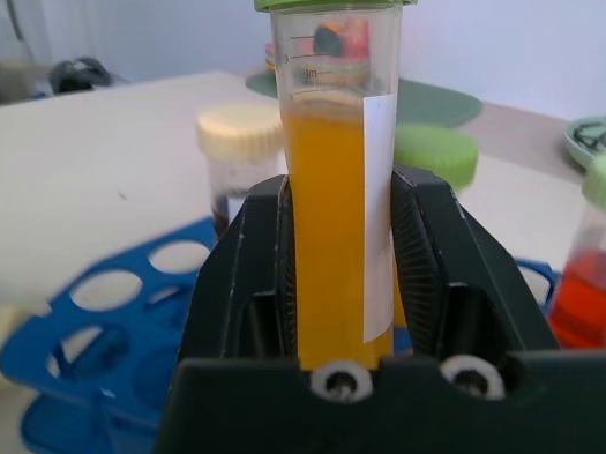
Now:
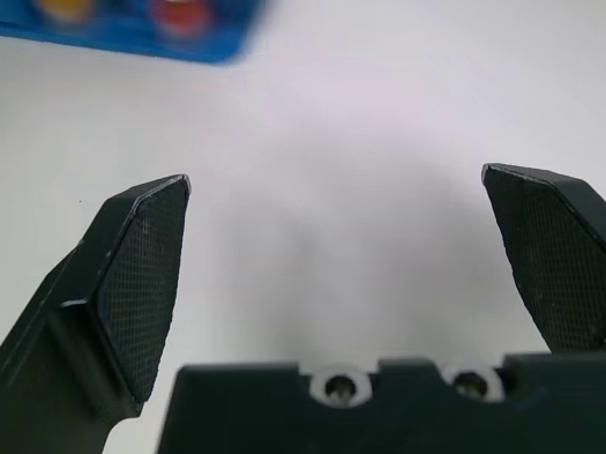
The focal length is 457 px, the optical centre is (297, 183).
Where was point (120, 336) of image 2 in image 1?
on the gripper
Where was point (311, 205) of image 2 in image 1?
out of view
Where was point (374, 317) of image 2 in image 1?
out of view
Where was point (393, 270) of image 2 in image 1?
out of view
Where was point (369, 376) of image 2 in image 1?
on the gripper
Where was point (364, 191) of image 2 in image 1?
out of view
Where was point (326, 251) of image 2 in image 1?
out of view
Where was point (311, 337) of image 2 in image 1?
out of view
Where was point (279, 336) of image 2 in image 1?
out of view
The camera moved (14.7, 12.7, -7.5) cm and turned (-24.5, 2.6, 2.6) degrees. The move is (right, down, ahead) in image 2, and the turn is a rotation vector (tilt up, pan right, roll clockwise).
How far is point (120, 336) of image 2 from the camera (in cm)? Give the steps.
In image 1: it moves with the camera, so can't triangulate
Estimated depth: about 6.6 cm
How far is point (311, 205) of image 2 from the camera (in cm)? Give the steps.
In image 1: out of view, so can't triangulate
Estimated depth: about 18.9 cm
